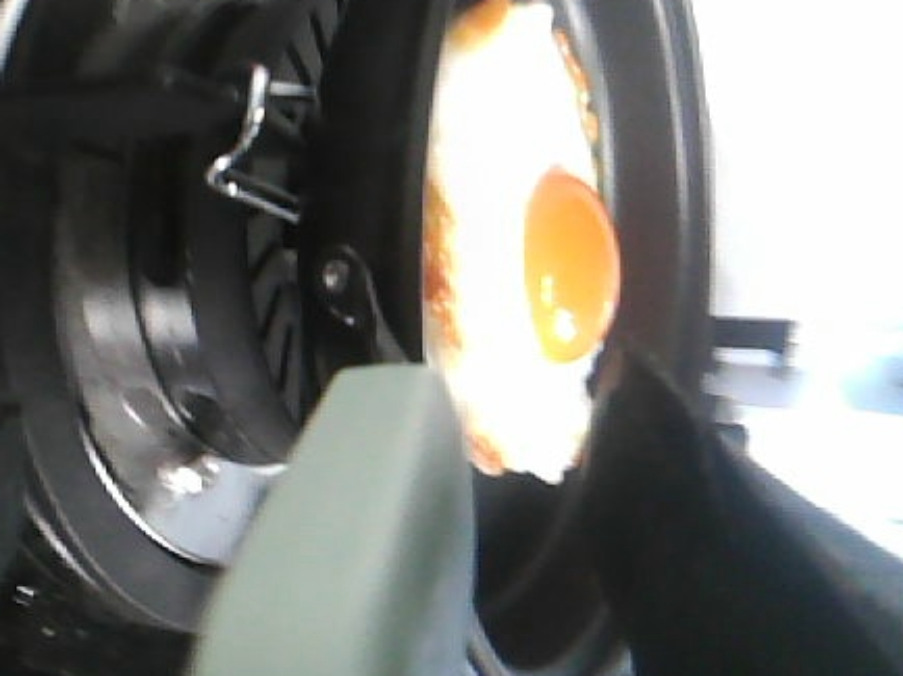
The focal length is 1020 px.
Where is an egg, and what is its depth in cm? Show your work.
Location: (521, 252)
Endpoints: (521, 3), (521, 471)
Apparent span = 471 - 3 = 468 px
Real span: about 9.4 cm
Depth = focal length * real span / apparent span = 1020 * 9.4 / 468 = 20.5 cm
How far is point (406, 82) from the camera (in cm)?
13.6
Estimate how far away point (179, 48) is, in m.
0.198
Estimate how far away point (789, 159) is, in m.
0.756
